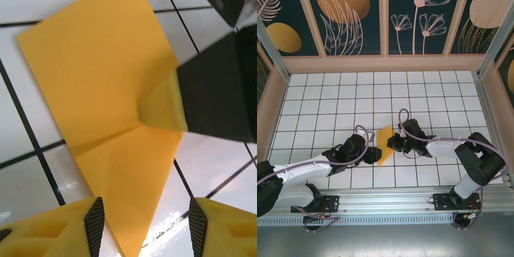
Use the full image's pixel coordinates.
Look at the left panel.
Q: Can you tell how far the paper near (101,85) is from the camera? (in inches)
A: Approximately 7.3 inches.
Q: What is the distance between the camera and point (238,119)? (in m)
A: Somewhere near 0.099 meters.
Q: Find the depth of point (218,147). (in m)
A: About 0.219 meters from the camera.
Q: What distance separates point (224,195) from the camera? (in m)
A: It's roughly 0.205 meters from the lens.
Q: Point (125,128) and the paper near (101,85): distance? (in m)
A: Around 0.043 meters, point to point.
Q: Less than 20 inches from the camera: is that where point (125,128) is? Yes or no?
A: yes
